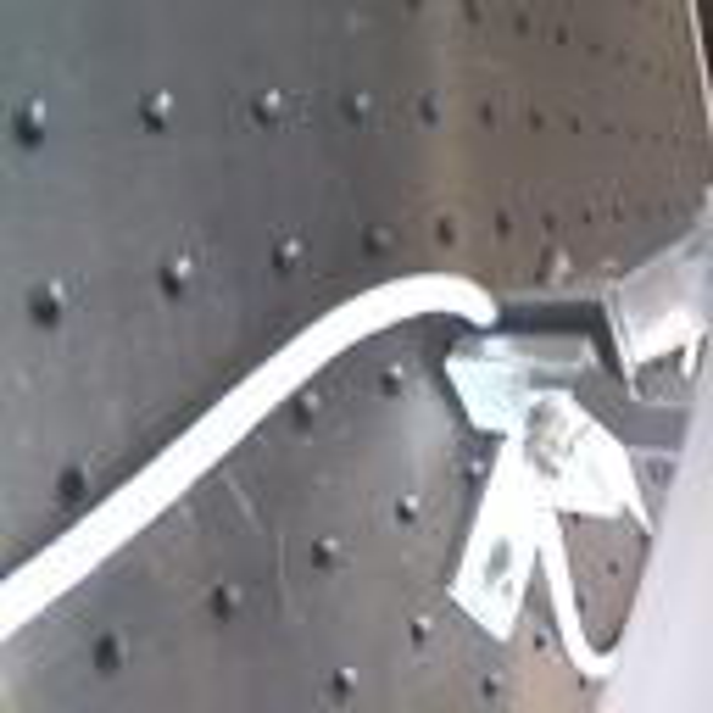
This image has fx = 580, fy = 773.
Looking at this photo, what's the depth of the spot at [231, 615]? Tell me briefly.
The camera is 11.2 cm from the spot at [231, 615].
Looking at this photo, what's the depth of the spot at [303, 414]? Tell me briefly.
The camera is 12.5 cm from the spot at [303, 414].
Looking at this photo, what's the depth of the spot at [41, 459]? Tell me briefly.
The camera is 9.2 cm from the spot at [41, 459].
Looking at this photo, what's the depth of the spot at [375, 370]? Tell me briefly.
The camera is 13.6 cm from the spot at [375, 370].
Looking at this photo, what's the depth of the spot at [303, 220]? Tell me briefly.
The camera is 12.5 cm from the spot at [303, 220].
Looking at this photo, what's the depth of the spot at [621, 548]? Tell me briefly.
The camera is 20.6 cm from the spot at [621, 548].
